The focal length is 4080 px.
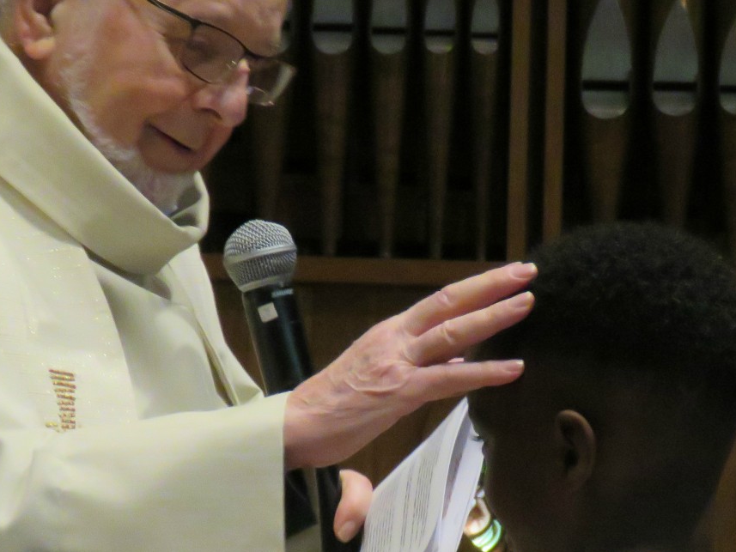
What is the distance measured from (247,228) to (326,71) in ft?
16.1

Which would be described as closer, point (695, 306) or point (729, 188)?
point (695, 306)

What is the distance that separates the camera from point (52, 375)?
4.06 meters

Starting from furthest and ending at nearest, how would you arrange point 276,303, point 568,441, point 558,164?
point 558,164 → point 276,303 → point 568,441

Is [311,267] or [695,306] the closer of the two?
[695,306]

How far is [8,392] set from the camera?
144 inches

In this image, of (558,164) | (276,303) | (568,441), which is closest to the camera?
(568,441)

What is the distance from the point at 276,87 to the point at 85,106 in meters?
0.44

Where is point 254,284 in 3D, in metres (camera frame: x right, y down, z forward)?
(-0.11, 0.01, 4.04)

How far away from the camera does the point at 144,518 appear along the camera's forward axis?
337cm

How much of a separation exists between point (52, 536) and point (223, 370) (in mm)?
1460

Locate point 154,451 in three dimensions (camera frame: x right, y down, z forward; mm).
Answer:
(-179, 147, 3422)

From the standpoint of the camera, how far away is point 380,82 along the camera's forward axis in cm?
906

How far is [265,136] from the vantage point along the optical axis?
905 centimetres

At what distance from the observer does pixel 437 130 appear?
29.6 ft

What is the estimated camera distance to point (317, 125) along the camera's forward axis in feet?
30.0

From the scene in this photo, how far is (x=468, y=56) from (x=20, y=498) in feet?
19.2

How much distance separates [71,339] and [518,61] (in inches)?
193

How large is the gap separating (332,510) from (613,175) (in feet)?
16.2

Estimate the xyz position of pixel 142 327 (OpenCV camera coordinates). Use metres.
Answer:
(-0.25, 0.06, 4.49)

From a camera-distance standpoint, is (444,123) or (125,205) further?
(444,123)

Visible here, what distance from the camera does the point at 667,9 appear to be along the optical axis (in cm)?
913

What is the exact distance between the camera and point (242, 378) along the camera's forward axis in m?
4.94
